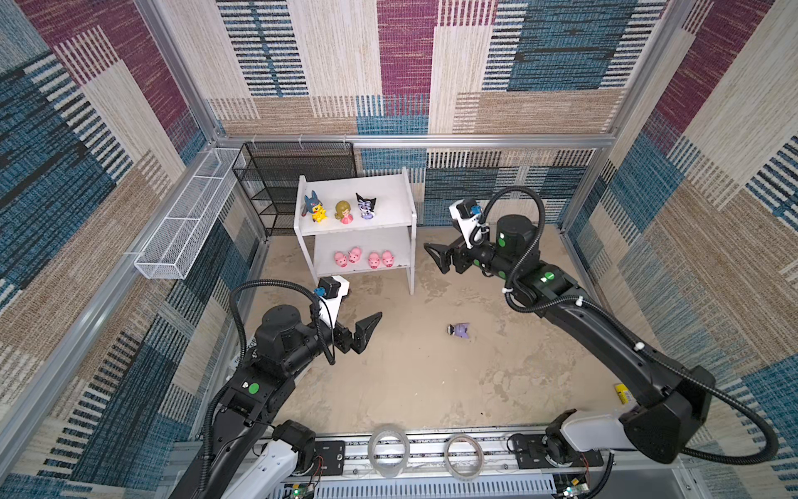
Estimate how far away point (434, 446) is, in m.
0.789
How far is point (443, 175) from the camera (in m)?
1.098
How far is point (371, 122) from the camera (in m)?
0.944
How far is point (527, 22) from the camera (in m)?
0.743
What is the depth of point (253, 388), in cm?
47.5
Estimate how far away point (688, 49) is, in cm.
72.2
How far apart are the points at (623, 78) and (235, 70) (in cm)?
103.3
